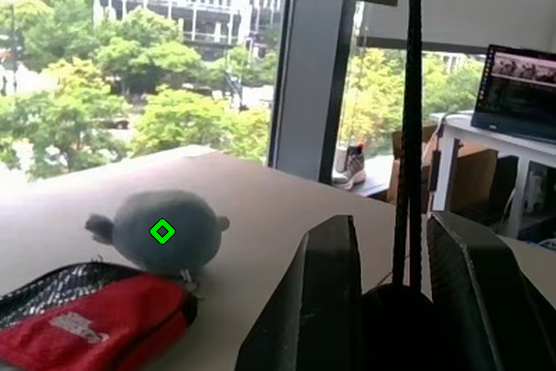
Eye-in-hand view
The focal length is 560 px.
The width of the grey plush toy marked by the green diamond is 0.079 metres.
